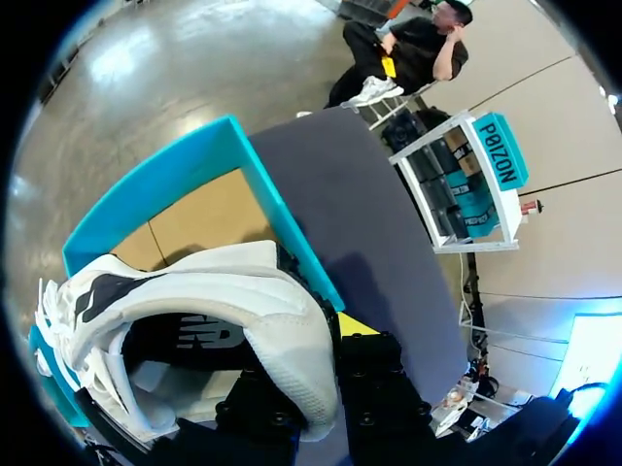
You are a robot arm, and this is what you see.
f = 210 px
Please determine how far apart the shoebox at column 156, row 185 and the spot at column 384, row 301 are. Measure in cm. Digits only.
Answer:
48.1
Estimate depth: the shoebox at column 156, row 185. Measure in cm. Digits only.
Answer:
22.5
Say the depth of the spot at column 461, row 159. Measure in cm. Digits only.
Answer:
91.7
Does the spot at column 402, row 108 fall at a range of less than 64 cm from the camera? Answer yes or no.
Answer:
no
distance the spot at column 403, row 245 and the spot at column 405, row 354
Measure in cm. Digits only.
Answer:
28.1
